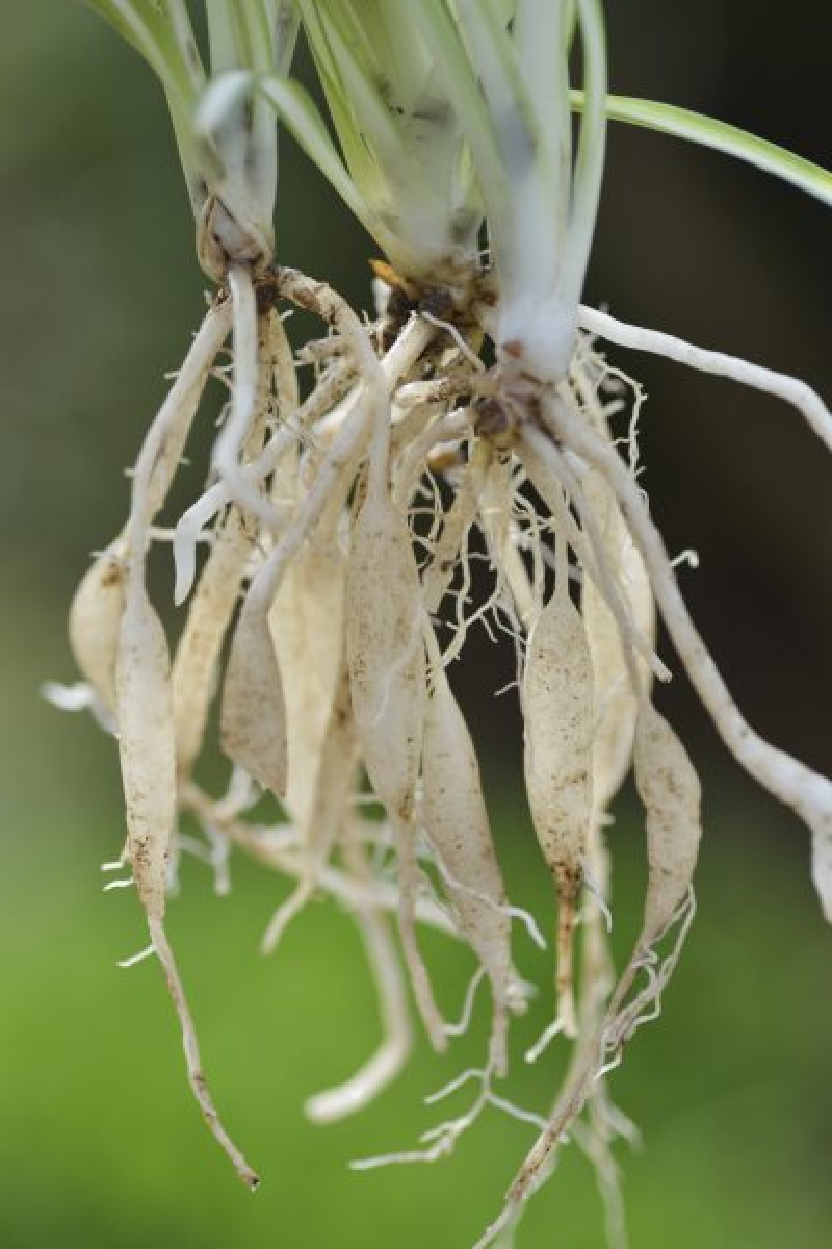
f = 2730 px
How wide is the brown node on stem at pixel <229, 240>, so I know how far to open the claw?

approx. 0.011 m

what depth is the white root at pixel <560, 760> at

approx. 0.387 m

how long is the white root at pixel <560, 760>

approx. 0.070 m

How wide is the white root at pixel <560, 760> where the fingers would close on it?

approx. 0.009 m

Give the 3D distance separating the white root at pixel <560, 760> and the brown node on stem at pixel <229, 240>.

approx. 0.086 m

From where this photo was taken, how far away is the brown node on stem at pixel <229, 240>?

approx. 0.377 m

